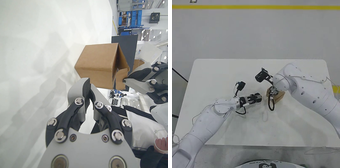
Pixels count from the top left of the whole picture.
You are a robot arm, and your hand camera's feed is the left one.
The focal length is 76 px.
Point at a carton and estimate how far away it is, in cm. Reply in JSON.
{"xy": [97, 64], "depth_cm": 15.4}
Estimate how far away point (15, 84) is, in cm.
7.6
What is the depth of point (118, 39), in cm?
95.2
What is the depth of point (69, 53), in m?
0.15
